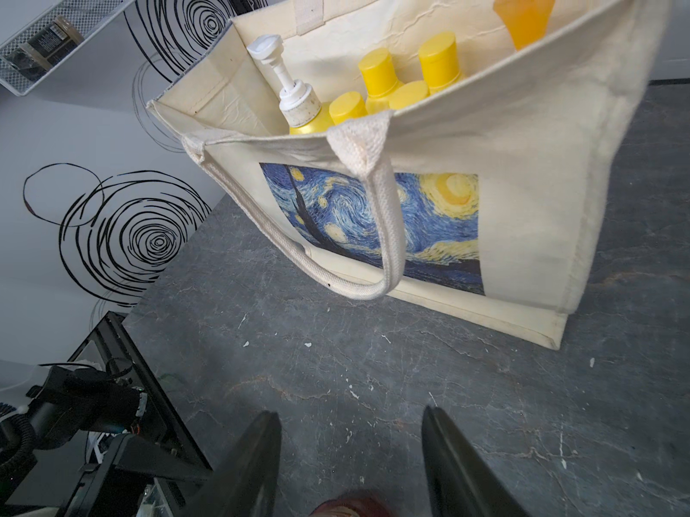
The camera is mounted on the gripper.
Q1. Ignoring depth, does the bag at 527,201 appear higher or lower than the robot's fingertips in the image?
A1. The bag at 527,201 is higher in the image.

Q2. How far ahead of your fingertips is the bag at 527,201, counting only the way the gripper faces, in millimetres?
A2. Close to 102 millimetres.

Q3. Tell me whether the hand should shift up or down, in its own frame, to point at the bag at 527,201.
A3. Move the gripper up.

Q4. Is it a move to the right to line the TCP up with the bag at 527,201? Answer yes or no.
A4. yes

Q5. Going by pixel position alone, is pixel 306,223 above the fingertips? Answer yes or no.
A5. Yes.

